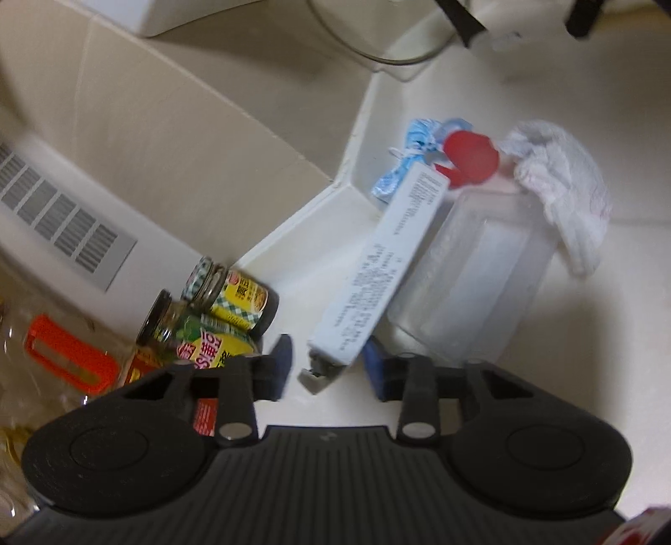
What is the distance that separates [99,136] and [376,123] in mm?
309

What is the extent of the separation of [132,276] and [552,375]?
0.40 metres

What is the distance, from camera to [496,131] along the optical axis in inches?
8.15

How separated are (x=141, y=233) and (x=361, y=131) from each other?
0.953 feet

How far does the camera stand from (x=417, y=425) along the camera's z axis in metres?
0.06

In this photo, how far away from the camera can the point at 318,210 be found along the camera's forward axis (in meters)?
0.26

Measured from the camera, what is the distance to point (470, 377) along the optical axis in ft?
0.27

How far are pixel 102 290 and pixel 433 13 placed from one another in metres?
0.70

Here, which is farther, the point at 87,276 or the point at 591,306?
the point at 87,276

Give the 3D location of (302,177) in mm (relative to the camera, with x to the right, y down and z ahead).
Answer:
(-20, -74, 252)

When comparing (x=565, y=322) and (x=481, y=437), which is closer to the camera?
(x=481, y=437)

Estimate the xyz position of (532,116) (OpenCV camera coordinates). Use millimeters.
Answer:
(156, -113, 178)

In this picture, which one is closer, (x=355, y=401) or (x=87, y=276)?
(x=355, y=401)

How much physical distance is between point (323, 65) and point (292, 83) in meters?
0.09

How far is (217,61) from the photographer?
0.688 feet

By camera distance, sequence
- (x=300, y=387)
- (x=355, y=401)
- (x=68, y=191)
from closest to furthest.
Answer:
(x=355, y=401) → (x=300, y=387) → (x=68, y=191)

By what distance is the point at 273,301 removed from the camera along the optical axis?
356mm

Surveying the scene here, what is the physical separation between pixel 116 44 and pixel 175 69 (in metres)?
0.07

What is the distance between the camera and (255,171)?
256 millimetres

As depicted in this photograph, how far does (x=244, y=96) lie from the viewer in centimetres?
21.6

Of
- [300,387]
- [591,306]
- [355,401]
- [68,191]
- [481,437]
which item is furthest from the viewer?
[68,191]

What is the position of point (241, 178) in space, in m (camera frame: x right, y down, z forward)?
(-0.077, -0.079, 0.266)

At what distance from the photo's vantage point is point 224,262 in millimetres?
387
